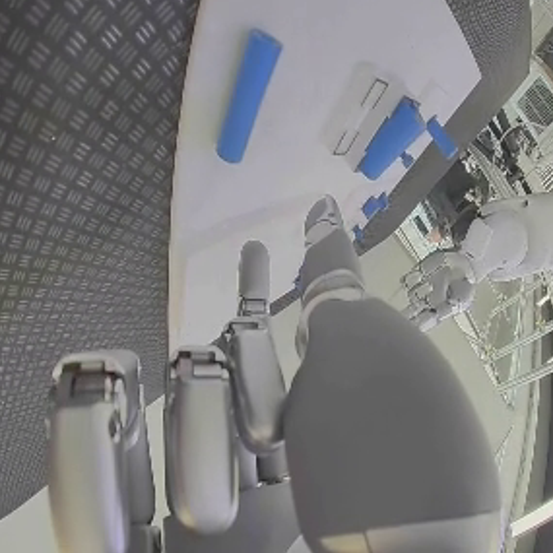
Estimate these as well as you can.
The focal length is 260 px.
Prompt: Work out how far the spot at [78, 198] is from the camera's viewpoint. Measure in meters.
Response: 0.101

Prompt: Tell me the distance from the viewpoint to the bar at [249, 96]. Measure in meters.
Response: 0.104

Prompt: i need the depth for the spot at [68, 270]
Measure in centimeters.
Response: 12.1

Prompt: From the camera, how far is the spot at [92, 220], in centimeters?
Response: 11.4

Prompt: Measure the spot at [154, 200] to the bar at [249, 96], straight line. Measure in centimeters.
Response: 7.0

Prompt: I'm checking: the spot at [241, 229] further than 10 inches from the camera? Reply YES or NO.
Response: NO

